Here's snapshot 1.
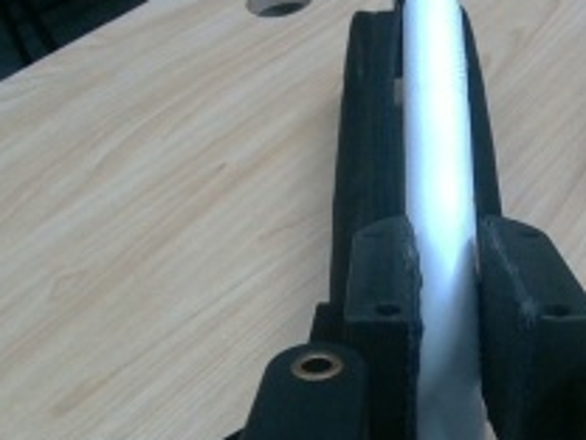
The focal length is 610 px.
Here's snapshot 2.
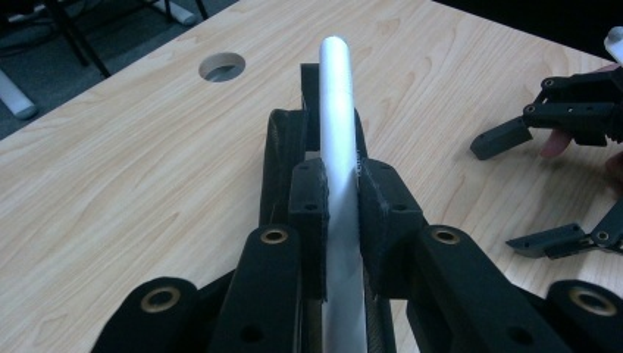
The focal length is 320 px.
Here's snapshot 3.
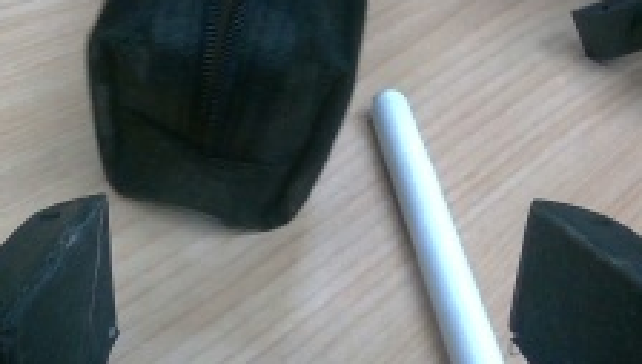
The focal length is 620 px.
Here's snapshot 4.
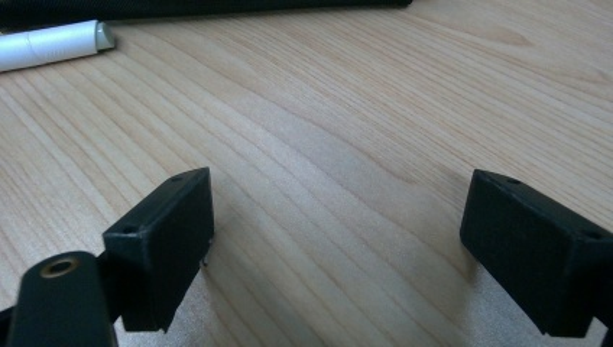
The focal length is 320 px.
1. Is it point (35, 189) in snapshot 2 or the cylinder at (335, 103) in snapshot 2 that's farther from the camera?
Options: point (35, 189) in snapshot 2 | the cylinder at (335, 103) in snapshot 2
point (35, 189) in snapshot 2
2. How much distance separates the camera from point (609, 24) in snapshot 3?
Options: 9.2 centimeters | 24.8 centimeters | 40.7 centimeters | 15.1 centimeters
24.8 centimeters
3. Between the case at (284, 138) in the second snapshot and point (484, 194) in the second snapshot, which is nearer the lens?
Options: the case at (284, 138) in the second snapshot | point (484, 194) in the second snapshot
the case at (284, 138) in the second snapshot
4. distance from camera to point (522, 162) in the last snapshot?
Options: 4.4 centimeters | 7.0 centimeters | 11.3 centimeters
11.3 centimeters
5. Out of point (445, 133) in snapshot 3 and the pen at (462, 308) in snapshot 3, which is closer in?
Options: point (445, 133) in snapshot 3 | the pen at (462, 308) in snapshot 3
the pen at (462, 308) in snapshot 3
